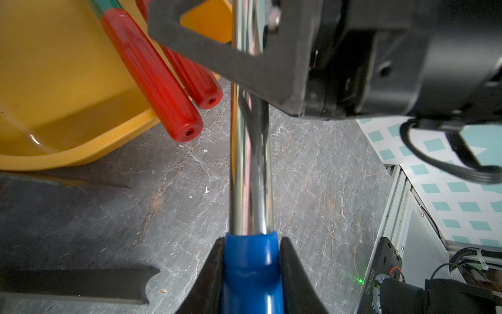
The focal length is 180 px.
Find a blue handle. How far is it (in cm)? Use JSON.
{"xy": [251, 278], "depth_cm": 7.1}
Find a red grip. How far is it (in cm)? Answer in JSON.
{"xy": [176, 112], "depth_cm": 12.3}
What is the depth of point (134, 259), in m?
0.17
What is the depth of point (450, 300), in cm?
23.1
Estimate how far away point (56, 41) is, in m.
0.18
